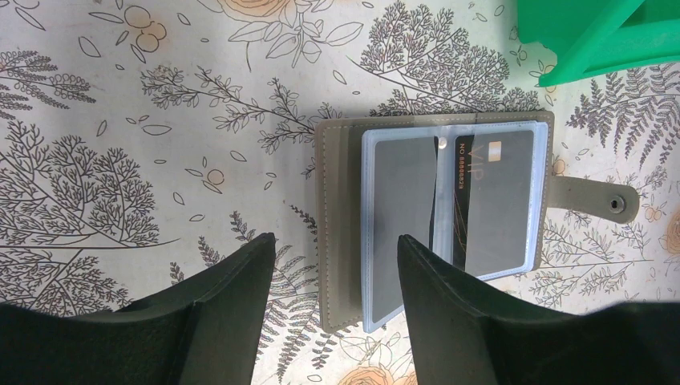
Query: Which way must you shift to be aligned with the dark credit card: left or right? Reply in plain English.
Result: To line up with the dark credit card, the gripper must shift right.
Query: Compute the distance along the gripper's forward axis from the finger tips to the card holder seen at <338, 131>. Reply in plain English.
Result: Measured along the approach axis, the fingertips are short of the card holder seen at <338, 131> by 3.6 cm.
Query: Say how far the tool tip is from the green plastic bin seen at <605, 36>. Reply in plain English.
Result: Distance from the claw tips to the green plastic bin is estimated at 14.6 cm.
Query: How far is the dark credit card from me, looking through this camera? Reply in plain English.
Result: From the lens, the dark credit card is about 19.7 cm away.
